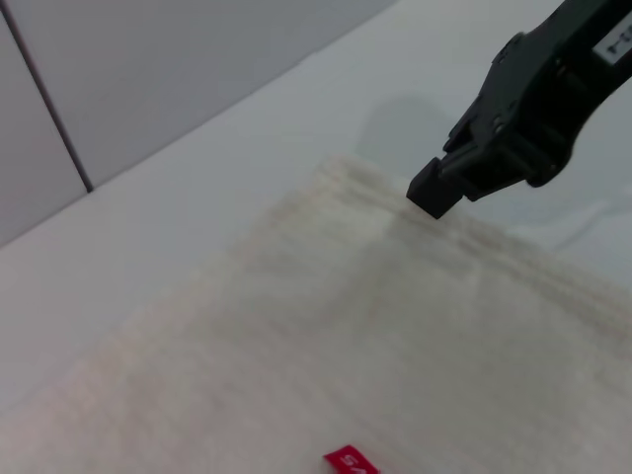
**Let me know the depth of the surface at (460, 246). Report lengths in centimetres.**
31.9cm

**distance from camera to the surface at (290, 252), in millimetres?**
330mm

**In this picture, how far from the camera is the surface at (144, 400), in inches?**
10.8in

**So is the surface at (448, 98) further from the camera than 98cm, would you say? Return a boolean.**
False

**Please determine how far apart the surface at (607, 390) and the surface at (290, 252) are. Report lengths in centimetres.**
16.5cm

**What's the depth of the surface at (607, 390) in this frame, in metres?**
0.255m

